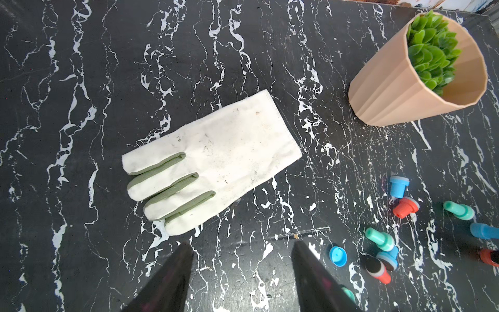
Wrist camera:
If the image is rotated 180 degrees, which side of the white glove does the potted plant end up on: right or left?
Answer:
Left.
Turning the picture a quarter turn clockwise, is the potted plant then above or below the white glove?
Answer:
Below.
